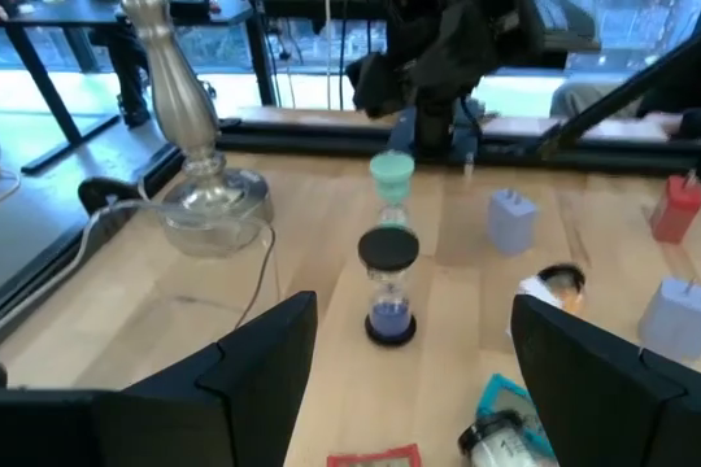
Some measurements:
### If the blue sand timer located at (388, 244) and the red plug block located at (679, 205) traded places in a tray, with the blue sand timer located at (388, 244) moving to where the red plug block located at (679, 205) is, which way in the image would the blue sand timer located at (388, 244) move, right or left?
right

### If the red plug block located at (679, 205) were knocked straight sideways toward the farther of the photo's left and right edges, which edge would it head for, right or left?
left

